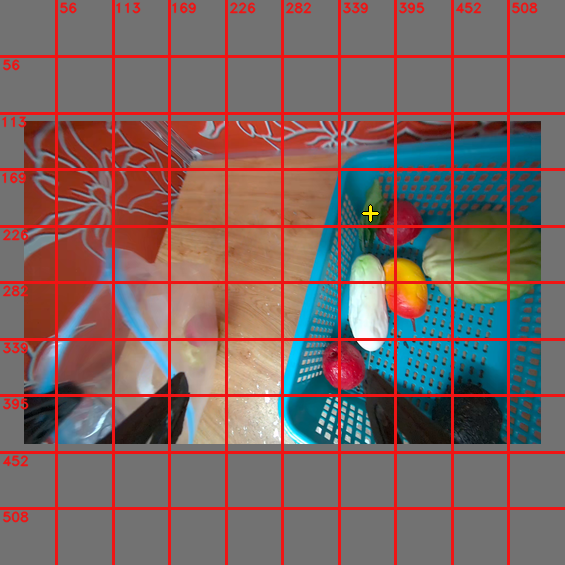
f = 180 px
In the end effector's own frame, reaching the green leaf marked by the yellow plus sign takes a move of 5.5 inches to the right, 1.8 inches up and 8.1 inches forward.
